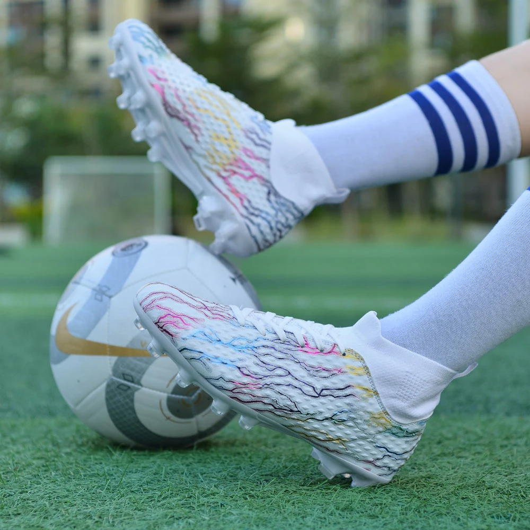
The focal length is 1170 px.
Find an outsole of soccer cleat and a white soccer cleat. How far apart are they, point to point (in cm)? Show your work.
Outsole of soccer cleat: at (248, 413), depth ≈ 101.1 cm
White soccer cleat: at (301, 378), depth ≈ 101.0 cm
Difference in the image plane ≈ 5.5 cm
Depth difference = 101.1 - 101.0 = 0.1 cm
Distance = √(difference in the image plane² + depth difference²) = √(5.5² + 0.1²) = 5.5 cm
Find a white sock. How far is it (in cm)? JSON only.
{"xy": [423, 132], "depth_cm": 121.1}
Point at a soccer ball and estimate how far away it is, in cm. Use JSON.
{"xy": [121, 351], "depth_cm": 119.1}
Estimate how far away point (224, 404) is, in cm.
101.0
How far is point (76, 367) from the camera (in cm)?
120.9
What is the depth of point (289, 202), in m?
1.254
